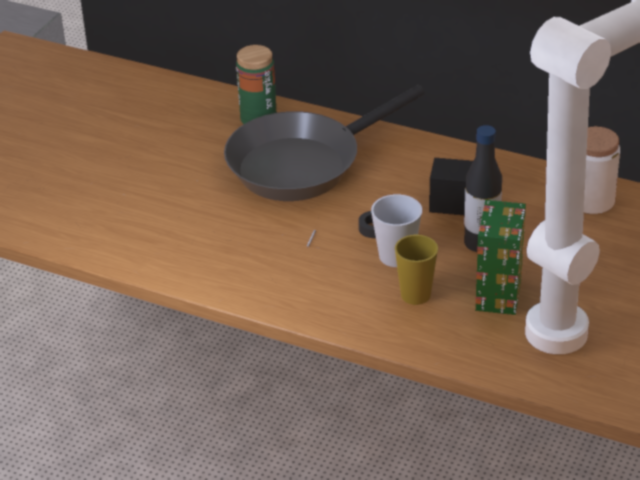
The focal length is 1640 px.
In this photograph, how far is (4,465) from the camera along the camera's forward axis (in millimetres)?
3699

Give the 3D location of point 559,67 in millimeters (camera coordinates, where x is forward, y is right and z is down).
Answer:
(2233, 327, -235)

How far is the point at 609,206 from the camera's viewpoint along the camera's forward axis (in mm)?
2838

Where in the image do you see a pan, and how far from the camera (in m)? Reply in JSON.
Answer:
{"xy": [300, 150], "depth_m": 3.010}

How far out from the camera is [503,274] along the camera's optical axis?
2.60 meters

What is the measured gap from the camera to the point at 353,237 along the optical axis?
2.81m

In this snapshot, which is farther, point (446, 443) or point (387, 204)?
point (446, 443)

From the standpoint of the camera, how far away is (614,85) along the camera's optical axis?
3.17m

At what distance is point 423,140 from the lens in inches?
119.30

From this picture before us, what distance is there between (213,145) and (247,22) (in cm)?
52.7

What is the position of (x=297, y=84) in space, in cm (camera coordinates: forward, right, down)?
(351.9, -4.8, -33.4)

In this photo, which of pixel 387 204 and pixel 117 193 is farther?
pixel 117 193

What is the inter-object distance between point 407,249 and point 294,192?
292 millimetres

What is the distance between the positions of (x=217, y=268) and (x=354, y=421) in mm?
1109

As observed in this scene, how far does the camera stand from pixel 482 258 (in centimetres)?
258.3

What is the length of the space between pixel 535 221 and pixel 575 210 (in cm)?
42.2

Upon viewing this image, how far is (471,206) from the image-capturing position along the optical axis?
8.919 feet

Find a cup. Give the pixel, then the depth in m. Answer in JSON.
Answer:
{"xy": [416, 267], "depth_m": 2.609}

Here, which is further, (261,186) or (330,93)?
(330,93)
